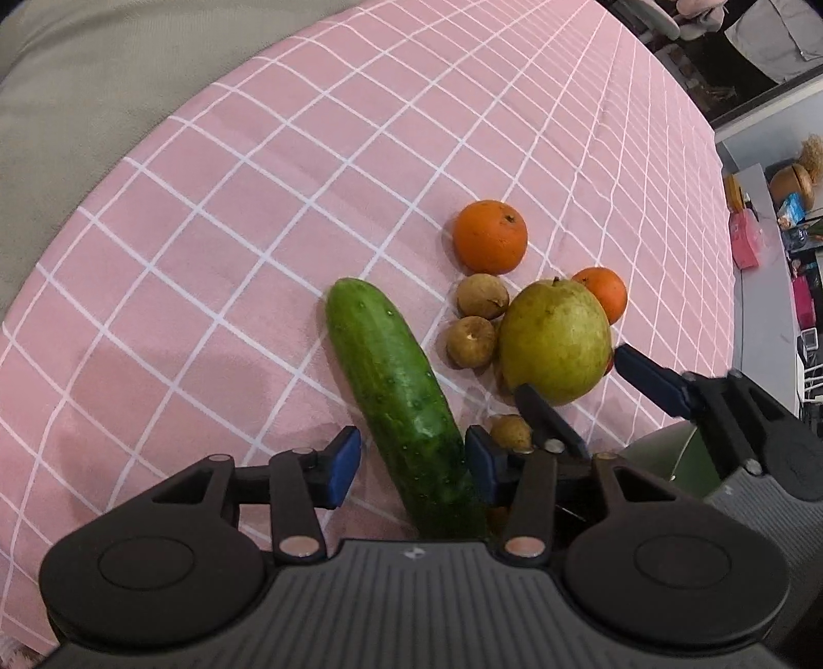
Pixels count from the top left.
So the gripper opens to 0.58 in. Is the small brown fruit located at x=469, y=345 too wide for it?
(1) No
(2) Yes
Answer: (2)
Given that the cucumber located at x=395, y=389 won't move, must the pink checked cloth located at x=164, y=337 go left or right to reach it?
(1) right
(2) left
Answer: (1)
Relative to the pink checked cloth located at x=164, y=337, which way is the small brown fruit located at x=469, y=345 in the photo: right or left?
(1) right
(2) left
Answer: (1)
